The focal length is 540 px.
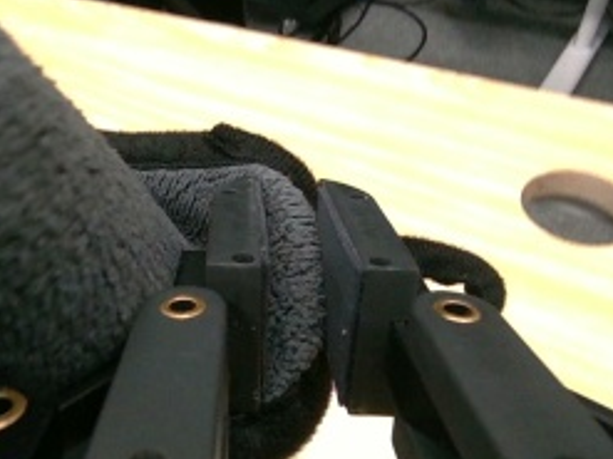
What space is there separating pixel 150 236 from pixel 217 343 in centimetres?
2.1

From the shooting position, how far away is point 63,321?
0.061 meters

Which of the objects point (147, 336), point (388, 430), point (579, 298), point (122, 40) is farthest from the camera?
point (122, 40)

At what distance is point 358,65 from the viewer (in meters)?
0.362

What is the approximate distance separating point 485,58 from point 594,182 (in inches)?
51.55

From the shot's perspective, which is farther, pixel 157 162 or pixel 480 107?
pixel 480 107

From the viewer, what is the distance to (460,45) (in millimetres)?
1522

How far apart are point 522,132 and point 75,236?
0.290 metres

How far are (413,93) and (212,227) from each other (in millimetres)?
278

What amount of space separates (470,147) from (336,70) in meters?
0.109

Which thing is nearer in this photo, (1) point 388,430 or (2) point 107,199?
(2) point 107,199

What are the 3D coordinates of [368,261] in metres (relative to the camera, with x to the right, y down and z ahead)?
(0.008, 0.004, 0.077)

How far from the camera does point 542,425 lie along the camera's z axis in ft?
0.178

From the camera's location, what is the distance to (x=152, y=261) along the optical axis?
75 mm

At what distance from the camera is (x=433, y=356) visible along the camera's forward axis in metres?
0.066

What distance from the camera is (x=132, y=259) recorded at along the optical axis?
70mm

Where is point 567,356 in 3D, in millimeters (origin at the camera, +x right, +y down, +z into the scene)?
(98, 48, 219)

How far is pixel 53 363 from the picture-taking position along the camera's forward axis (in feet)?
0.203

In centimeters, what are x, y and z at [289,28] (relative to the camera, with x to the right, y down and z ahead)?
(-5.3, -58.4, 154.8)

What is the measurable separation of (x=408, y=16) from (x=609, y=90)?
598 mm

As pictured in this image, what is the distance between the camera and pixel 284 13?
4.995ft

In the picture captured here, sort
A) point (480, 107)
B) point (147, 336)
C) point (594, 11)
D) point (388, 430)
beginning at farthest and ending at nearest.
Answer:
point (594, 11) > point (480, 107) > point (388, 430) > point (147, 336)

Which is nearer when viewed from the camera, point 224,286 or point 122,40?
point 224,286
